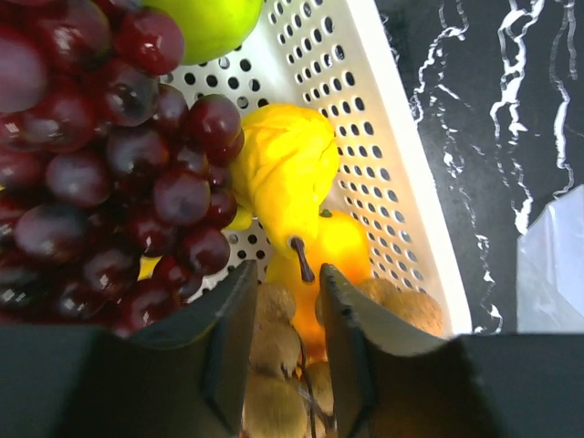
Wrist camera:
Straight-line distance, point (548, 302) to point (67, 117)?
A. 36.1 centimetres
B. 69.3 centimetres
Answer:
A
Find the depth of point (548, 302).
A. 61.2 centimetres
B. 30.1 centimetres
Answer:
B
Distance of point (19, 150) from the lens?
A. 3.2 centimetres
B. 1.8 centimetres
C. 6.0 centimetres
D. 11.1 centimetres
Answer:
D
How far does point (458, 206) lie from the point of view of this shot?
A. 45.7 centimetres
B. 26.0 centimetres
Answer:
B
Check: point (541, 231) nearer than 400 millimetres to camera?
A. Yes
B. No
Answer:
A
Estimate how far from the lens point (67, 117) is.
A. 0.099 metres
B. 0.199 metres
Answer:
A
